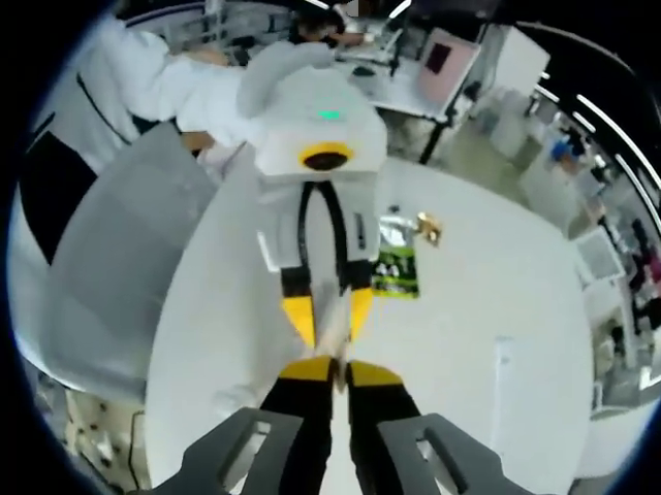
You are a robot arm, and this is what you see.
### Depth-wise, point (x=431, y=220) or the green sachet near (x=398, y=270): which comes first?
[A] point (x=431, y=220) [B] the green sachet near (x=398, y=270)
[B] the green sachet near (x=398, y=270)

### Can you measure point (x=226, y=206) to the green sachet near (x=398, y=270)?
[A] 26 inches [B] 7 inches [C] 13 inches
[C] 13 inches

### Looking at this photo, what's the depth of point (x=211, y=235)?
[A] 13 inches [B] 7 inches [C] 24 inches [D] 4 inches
[A] 13 inches

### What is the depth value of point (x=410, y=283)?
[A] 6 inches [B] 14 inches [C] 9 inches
[B] 14 inches

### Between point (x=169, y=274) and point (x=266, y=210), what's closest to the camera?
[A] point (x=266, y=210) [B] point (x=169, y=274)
[A] point (x=266, y=210)

